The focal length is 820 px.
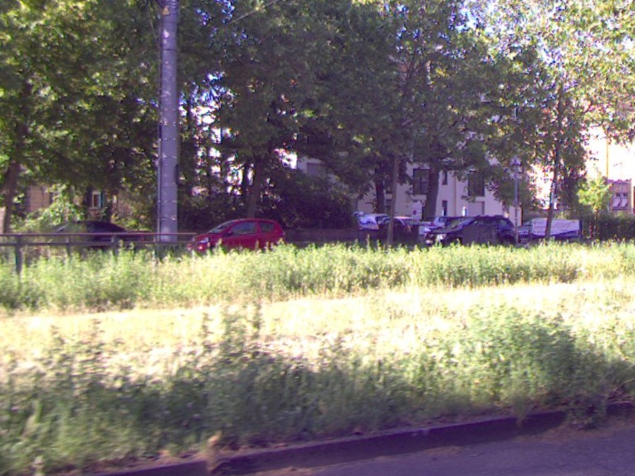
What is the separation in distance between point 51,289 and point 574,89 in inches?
877

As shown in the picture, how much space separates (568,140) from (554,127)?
76cm

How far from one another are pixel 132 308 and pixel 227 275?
220cm

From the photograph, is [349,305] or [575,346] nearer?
[575,346]

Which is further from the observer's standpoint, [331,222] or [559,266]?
[331,222]

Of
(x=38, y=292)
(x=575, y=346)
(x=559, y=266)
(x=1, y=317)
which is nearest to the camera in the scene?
(x=575, y=346)

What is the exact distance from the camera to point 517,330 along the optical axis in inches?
223

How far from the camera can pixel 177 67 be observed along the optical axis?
2415 centimetres

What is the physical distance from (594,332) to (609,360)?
31 cm

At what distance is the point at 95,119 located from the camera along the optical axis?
32.9 meters

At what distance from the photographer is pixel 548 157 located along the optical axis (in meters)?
34.8

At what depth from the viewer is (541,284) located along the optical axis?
1352 centimetres

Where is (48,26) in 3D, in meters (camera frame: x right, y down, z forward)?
(-9.33, -7.12, 29.57)

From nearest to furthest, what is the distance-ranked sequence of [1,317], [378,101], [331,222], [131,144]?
[1,317]
[378,101]
[131,144]
[331,222]

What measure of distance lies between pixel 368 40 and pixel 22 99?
41.8 feet

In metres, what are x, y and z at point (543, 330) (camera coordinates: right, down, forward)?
(1.70, 0.67, 6.01)

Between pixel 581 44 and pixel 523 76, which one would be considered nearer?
pixel 581 44

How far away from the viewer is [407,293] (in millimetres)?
12358

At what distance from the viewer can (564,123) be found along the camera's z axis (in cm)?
2968

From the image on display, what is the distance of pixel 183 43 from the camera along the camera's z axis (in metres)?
25.7

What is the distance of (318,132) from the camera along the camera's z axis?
36899 mm

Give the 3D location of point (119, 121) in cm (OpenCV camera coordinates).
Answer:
(-818, -471, 3512)

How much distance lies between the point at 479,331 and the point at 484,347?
16cm
